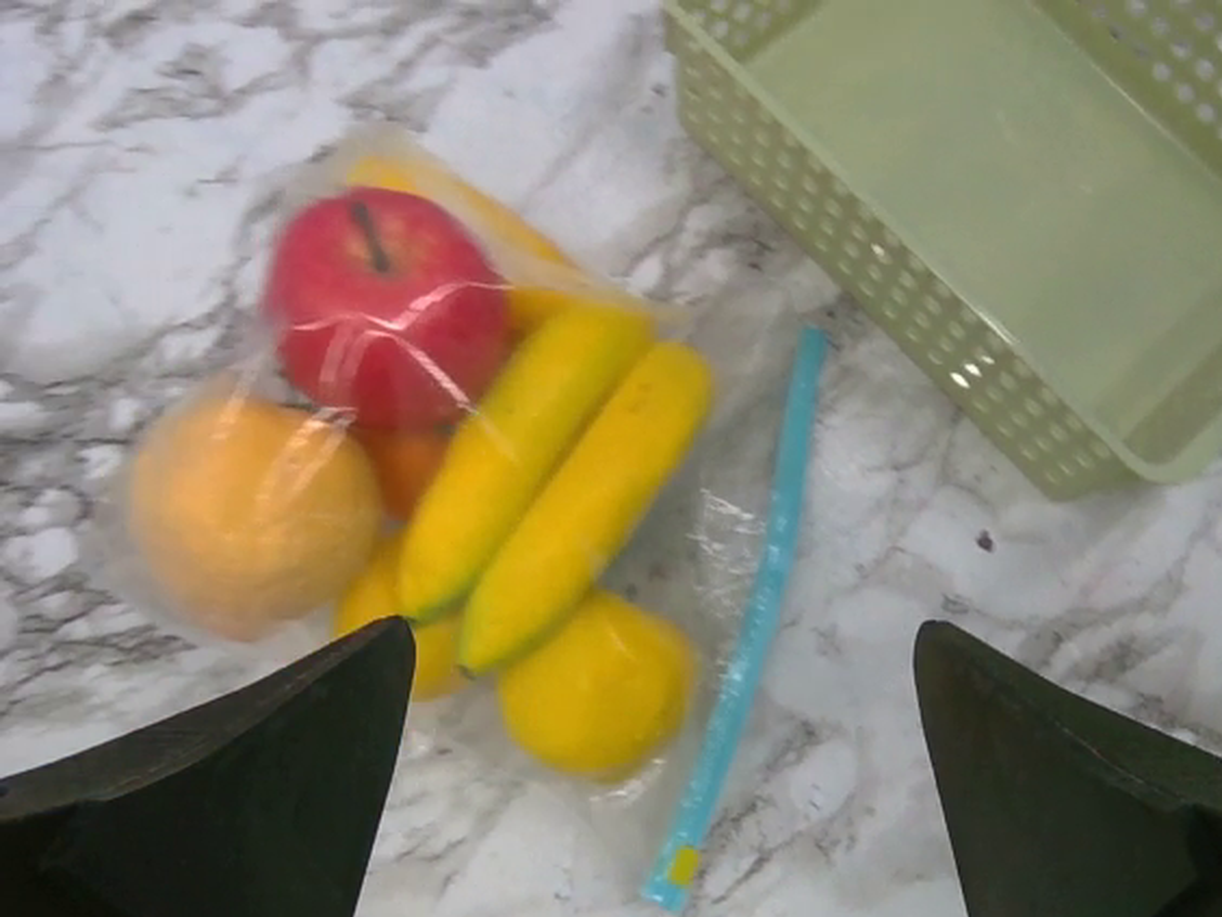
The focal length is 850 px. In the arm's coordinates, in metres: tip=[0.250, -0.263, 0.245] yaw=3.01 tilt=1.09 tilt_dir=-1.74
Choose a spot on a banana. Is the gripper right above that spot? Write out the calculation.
Banana: at (579, 521)
Where the gripper would land: (654, 679)
Offset right in the image ≈ -0.026 m
Offset up in the image ≈ 0.052 m
Image right, in the arm's axes = (cos(yaw), sin(yaw)) = (cos(3.01), sin(3.01)) = (-0.991, 0.131)
Image up, in the arm's axes = (-sin(yaw), cos(yaw)) = (-0.131, -0.991)
Move = offset right × image right + offset up × image up = -0.026 × (-0.991, 0.131) + 0.052 × (-0.131, -0.991) = (0.019, -0.055) m
Target = tip + move = (0.250, -0.263) + (0.019, -0.055) = (0.269, -0.318) m
Distance to move = √(0.019² + (-0.055)²) = 0.058 m
Lined up (within 0.02 m)? 0.058 ≥ 0.02, so no
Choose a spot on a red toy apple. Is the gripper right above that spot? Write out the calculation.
Red toy apple: at (382, 293)
Where the gripper would land: (654, 679)
Offset right in the image ≈ -0.082 m
Offset up in the image ≈ 0.110 m
Image right, in the arm's axes = (cos(yaw), sin(yaw)) = (cos(3.01), sin(3.01)) = (-0.991, 0.131)
Image up, in the arm's axes = (-sin(yaw), cos(yaw)) = (-0.131, -0.991)
Move = offset right × image right + offset up × image up = -0.082 × (-0.991, 0.131) + 0.110 × (-0.131, -0.991) = (0.067, -0.120) m
Target = tip + move = (0.250, -0.263) + (0.067, -0.120) = (0.317, -0.383) m
Distance to move = √(0.067² + (-0.120)²) = 0.137 m
Lined up (within 0.02 m)? 0.137 ≥ 0.02, so no
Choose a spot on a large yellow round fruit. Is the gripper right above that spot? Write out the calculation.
Large yellow round fruit: at (252, 510)
Where the gripper would land: (654, 679)
Offset right in the image ≈ -0.122 m
Offset up in the image ≈ 0.048 m
Image right, in the arm's axes = (cos(yaw), sin(yaw)) = (cos(3.01), sin(3.01)) = (-0.991, 0.131)
Image up, in the arm's axes = (-sin(yaw), cos(yaw)) = (-0.131, -0.991)
Move = offset right × image right + offset up × image up = -0.122 × (-0.991, 0.131) + 0.048 × (-0.131, -0.991) = (0.115, -0.064) m
Target = tip + move = (0.250, -0.263) + (0.115, -0.064) = (0.365, -0.327) m
Distance to move = √(0.115² + (-0.064)²) = 0.132 m
Lined up (within 0.02 m)? 0.132 ≥ 0.02, so no
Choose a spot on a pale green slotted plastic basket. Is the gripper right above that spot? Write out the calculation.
Pale green slotted plastic basket: at (1086, 200)
Where the gripper would land: (654, 679)
Offset right in the image ≈ 0.217 m
Offset up in the image ≈ 0.241 m
Image right, in the arm's axes = (cos(yaw), sin(yaw)) = (cos(3.01), sin(3.01)) = (-0.991, 0.131)
Image up, in the arm's axes = (-sin(yaw), cos(yaw)) = (-0.131, -0.991)
Move = offset right × image right + offset up × image up = 0.217 × (-0.991, 0.131) + 0.241 × (-0.131, -0.991) = (-0.247, -0.210) m
Target = tip + move = (0.250, -0.263) + (-0.247, -0.210) = (0.003, -0.473) m
Distance to move = √((-0.247)² + (-0.210)²) = 0.324 m
Lined up (within 0.02 m)? 0.324 ≥ 0.02, so no
